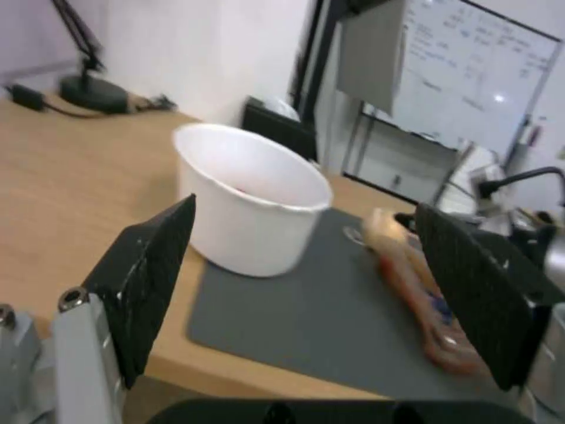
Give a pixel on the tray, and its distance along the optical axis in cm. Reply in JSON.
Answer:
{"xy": [424, 294], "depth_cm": 41.6}

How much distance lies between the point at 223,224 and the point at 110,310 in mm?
282

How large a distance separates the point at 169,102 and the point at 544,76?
344.6 centimetres

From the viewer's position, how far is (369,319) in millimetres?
403

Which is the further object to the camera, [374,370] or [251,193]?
[251,193]

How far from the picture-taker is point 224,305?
0.336 meters

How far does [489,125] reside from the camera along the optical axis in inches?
110.75

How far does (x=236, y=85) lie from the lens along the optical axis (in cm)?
82.0

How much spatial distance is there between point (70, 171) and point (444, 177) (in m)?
3.507

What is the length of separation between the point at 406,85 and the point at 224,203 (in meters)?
2.802

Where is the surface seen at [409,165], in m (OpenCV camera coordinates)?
(1.405, -0.417, 3.150)

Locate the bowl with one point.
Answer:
[253, 195]

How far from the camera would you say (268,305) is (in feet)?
1.175

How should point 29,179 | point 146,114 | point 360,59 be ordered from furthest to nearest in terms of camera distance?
1. point 360,59
2. point 146,114
3. point 29,179

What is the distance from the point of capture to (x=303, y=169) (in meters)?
0.502

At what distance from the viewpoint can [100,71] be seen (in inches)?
25.64

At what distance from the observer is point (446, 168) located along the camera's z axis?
316.5 centimetres

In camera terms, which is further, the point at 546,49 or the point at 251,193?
the point at 546,49

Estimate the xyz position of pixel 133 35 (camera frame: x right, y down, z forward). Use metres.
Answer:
(-0.408, -0.371, 0.778)
